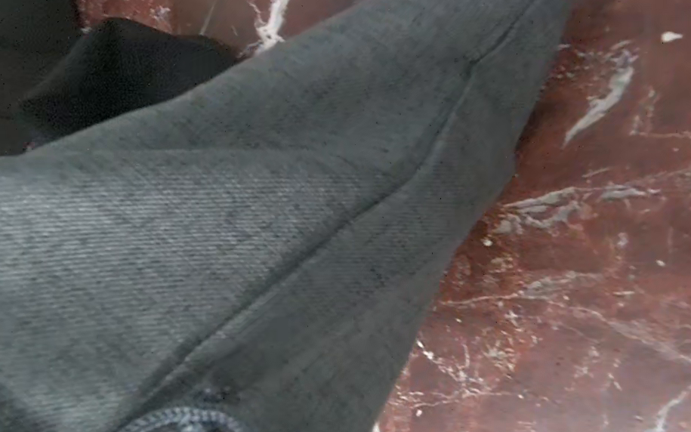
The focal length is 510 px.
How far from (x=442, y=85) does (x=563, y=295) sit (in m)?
0.104

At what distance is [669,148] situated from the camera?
20.0 cm

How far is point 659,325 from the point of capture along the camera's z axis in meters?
0.203

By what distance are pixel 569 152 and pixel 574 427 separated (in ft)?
0.339

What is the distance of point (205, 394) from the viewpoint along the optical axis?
0.376 ft

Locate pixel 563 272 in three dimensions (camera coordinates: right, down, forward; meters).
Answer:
(0.087, 0.021, 0.222)

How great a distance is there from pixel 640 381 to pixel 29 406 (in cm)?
20.6

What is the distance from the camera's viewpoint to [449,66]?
0.562 ft

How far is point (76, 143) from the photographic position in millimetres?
113

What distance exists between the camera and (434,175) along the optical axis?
0.157 metres

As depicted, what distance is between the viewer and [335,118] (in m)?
0.149

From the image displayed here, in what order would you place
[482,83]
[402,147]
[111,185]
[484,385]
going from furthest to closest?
[484,385]
[482,83]
[402,147]
[111,185]

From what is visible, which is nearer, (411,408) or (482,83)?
(482,83)

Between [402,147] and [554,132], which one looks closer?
[402,147]

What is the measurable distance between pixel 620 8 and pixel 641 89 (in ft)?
0.099

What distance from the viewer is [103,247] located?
0.345 feet

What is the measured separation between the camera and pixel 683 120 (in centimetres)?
19.8

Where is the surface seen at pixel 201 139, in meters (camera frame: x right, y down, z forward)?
(-0.038, -0.019, 0.128)

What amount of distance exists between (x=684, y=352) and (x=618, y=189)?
5.8 cm

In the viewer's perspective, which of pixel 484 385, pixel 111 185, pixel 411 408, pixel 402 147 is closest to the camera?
pixel 111 185

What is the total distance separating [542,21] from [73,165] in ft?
0.543

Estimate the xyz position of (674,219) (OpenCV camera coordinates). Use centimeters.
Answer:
(11.6, 0.1, 20.0)

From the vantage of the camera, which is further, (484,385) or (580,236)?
(484,385)
